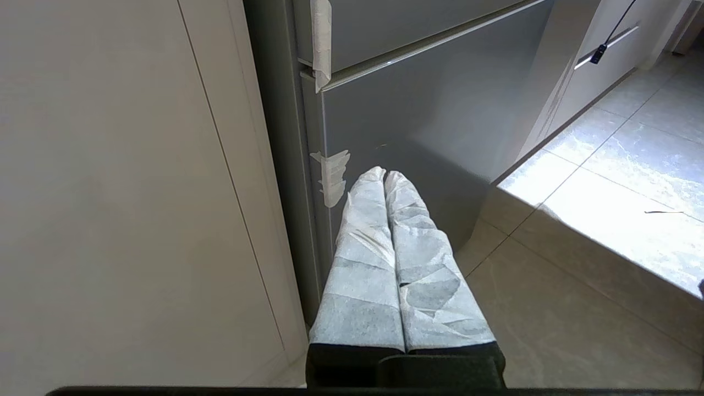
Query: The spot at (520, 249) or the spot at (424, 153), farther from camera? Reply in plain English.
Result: Between the spot at (520, 249) and the spot at (424, 153), the one lying at greater depth is the spot at (520, 249).
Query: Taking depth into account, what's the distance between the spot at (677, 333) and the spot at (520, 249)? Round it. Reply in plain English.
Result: The spot at (520, 249) lies at a distance from the spot at (677, 333) of about 0.5 meters.
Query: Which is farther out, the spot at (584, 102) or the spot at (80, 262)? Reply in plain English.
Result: Looking at the spot at (584, 102) and the spot at (80, 262), the one further back is the spot at (584, 102).
